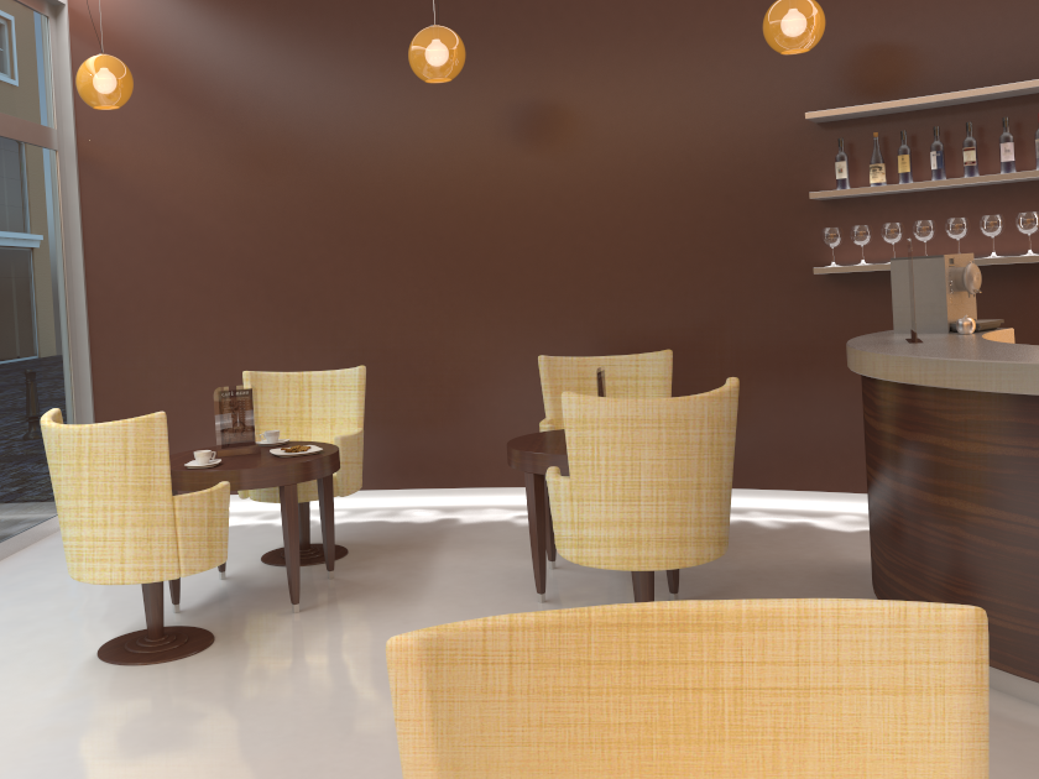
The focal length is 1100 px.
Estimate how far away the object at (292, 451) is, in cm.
523.4
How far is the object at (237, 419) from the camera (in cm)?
528.9
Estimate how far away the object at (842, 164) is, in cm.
614.2
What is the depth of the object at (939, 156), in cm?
586.1
